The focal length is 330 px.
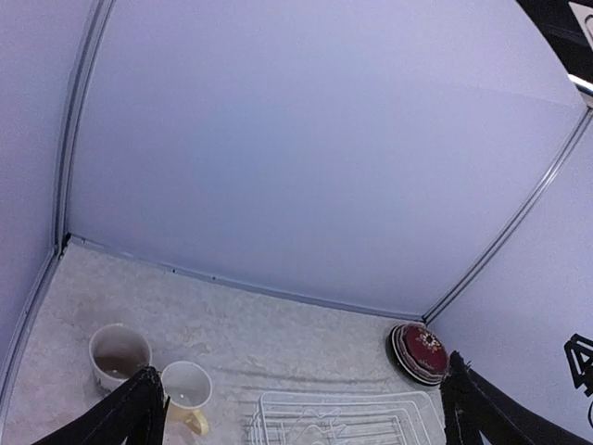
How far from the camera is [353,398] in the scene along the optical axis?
67.4 cm

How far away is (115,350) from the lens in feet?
1.40

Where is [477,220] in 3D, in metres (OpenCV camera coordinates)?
(0.538, -0.009, 0.876)

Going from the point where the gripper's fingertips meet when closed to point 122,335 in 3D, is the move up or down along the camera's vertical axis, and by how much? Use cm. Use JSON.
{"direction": "down", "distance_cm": 11.5}

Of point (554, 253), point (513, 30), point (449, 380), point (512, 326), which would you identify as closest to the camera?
point (449, 380)

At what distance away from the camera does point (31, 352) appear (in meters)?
0.40

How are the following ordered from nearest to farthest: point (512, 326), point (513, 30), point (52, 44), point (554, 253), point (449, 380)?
point (449, 380) < point (52, 44) < point (513, 30) < point (554, 253) < point (512, 326)

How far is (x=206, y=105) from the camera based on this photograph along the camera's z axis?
21.66 inches

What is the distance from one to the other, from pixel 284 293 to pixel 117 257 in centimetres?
44.9

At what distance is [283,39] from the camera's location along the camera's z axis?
1.650 ft

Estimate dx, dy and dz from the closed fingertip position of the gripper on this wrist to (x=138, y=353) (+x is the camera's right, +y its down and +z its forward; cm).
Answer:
(-24.2, 14.7, 33.6)

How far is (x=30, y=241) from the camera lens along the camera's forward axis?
0.46 meters

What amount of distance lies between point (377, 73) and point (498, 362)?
89.8 cm

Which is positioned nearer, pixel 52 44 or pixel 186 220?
pixel 52 44

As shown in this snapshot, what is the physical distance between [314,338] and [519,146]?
752 mm

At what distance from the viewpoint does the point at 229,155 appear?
0.62 meters

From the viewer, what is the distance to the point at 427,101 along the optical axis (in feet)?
2.04

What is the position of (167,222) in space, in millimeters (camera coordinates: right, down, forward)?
(-287, 0, 685)

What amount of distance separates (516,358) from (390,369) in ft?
1.34

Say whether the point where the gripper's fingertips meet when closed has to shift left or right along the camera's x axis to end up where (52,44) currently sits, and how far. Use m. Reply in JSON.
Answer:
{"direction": "left", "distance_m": 0.329}

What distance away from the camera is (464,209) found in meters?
0.84

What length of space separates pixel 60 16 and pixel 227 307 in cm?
65.7

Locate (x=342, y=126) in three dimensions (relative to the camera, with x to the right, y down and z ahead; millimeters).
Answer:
(90, -192, 628)

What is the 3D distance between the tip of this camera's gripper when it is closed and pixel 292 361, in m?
0.65

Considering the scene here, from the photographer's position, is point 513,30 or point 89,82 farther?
point 513,30

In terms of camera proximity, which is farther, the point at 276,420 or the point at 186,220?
the point at 186,220

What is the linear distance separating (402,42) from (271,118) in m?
0.29
